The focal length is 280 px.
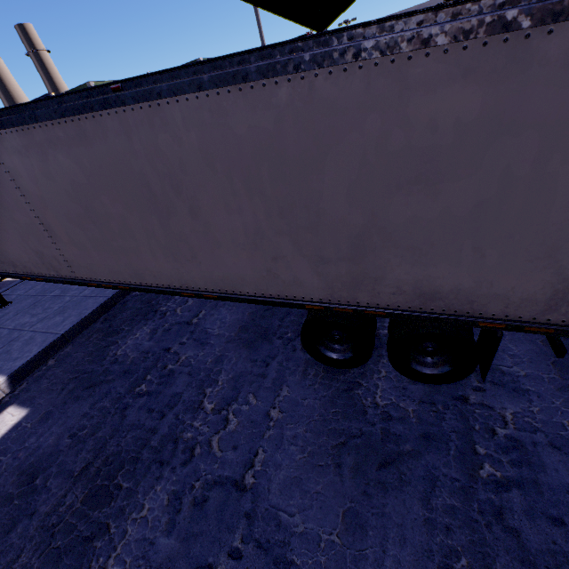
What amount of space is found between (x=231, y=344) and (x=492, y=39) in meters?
5.07

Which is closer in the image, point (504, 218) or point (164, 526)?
point (504, 218)

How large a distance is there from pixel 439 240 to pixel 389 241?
1.53 feet

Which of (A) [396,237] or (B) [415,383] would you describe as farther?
(B) [415,383]

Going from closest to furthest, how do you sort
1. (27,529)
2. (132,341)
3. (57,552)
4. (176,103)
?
(176,103) < (57,552) < (27,529) < (132,341)

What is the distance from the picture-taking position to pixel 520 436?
3.31 metres

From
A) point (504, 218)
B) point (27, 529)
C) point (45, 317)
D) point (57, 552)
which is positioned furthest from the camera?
point (45, 317)

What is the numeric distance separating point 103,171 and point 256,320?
357 centimetres

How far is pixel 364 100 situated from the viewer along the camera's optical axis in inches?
94.0

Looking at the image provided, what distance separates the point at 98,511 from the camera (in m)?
3.41

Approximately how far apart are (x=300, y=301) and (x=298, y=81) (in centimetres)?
246

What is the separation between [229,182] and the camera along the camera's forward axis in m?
3.22

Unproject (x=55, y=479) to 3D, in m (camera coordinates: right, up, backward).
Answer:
(-3.07, -2.62, -3.81)

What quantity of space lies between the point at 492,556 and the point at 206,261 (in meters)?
4.34

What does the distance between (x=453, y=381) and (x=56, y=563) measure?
5.10 m

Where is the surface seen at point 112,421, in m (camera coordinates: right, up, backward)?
(-2.67, -2.13, -4.41)

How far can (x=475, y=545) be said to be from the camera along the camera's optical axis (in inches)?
104

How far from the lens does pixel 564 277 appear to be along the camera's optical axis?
8.76 ft

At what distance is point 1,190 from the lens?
4629 millimetres

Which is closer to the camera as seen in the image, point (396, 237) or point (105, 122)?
point (396, 237)

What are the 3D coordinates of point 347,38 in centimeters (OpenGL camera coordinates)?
(49, 192, -222)

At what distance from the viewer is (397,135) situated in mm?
2449

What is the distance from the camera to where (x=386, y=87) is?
2289 millimetres
